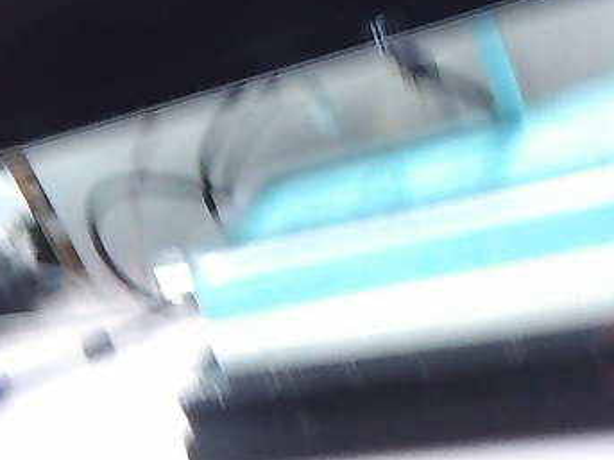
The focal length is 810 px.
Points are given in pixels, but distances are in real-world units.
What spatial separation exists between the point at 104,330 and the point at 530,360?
0.427 m

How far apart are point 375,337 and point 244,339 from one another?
7.4cm

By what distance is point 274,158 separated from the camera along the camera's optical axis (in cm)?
60.8

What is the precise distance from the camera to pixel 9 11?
46.4 cm

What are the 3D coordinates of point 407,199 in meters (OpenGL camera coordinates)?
(0.056, 0.017, -0.449)

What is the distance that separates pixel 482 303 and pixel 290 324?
0.103 meters

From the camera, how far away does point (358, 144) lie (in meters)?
0.582

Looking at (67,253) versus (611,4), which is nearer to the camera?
(611,4)

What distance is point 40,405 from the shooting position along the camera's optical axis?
60.6 cm

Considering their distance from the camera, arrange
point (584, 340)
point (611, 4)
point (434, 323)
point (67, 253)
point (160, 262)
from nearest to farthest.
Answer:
point (584, 340), point (434, 323), point (611, 4), point (160, 262), point (67, 253)

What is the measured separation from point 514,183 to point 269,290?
0.458 feet

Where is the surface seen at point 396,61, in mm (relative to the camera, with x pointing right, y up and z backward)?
(61, 114, -553)

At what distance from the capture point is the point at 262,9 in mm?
429

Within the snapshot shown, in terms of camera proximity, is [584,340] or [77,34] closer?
[584,340]

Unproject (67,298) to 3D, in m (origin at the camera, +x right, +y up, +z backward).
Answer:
(-0.229, -0.066, -0.799)

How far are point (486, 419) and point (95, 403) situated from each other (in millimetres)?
308

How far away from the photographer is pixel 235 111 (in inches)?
23.75

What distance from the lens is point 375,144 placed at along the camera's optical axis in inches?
22.53

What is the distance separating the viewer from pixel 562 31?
1.803 ft

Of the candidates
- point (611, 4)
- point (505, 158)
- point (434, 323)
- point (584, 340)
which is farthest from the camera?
point (611, 4)

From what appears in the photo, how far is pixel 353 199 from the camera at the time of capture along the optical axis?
1.574 ft

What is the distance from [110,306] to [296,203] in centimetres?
30.4

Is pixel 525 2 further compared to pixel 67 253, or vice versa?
pixel 67 253
